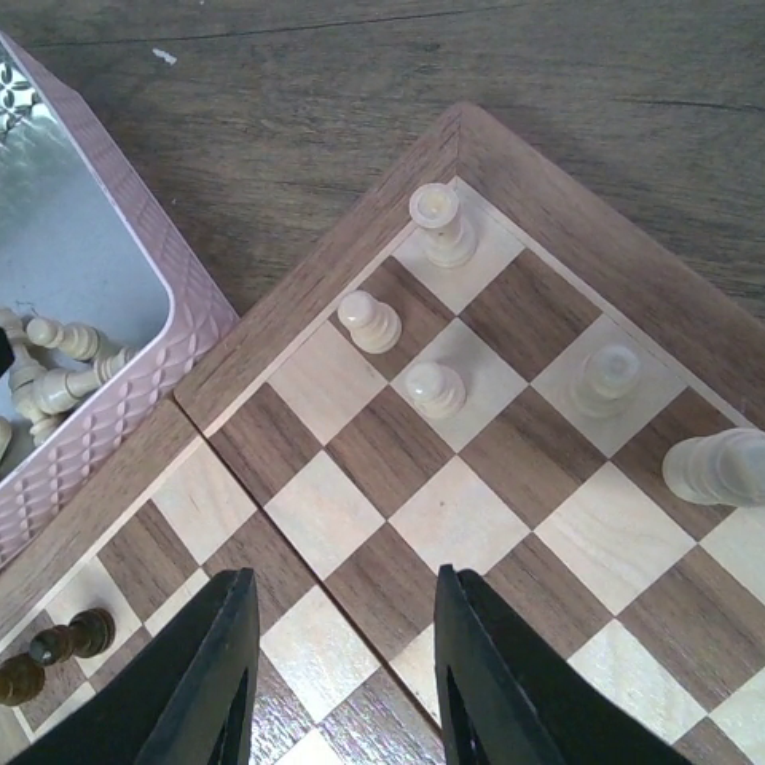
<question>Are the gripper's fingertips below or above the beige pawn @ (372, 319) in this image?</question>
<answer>below</answer>
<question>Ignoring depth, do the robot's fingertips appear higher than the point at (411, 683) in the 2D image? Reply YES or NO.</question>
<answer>YES</answer>
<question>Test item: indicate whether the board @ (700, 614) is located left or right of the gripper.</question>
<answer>right</answer>
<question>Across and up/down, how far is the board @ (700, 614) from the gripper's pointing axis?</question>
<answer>right 9.4 cm / down 5.3 cm</answer>
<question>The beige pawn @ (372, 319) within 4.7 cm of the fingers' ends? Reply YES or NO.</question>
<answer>NO</answer>
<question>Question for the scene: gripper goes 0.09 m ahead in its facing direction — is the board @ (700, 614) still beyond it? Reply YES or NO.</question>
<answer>NO</answer>
